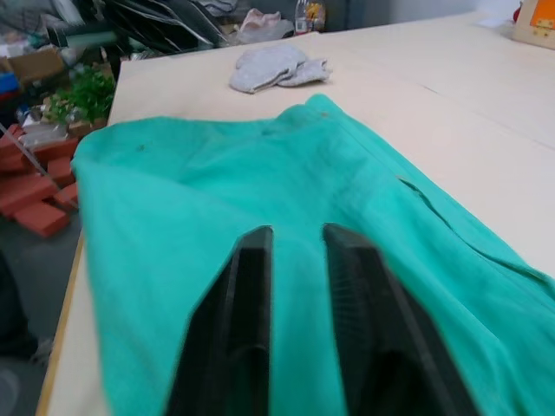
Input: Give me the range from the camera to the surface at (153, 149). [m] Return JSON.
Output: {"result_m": 0.27}
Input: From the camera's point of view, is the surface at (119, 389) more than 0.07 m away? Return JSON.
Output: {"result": true}
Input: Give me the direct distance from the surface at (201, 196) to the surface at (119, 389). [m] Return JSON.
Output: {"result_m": 0.11}
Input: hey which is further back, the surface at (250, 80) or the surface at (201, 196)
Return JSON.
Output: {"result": "surface at (250, 80)"}
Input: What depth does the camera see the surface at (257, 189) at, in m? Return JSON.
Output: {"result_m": 0.23}
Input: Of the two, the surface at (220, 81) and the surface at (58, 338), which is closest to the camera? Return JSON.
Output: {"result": "surface at (58, 338)"}
